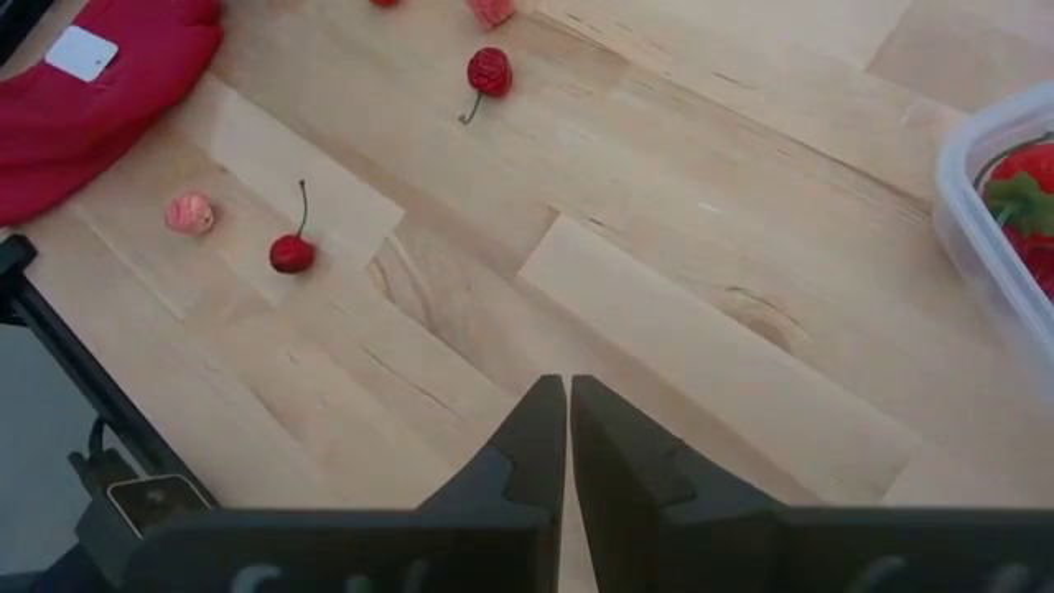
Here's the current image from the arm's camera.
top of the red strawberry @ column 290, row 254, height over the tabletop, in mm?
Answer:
~18mm
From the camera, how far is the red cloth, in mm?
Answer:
~343mm
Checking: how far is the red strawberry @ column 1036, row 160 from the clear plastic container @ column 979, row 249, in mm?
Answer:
~50mm
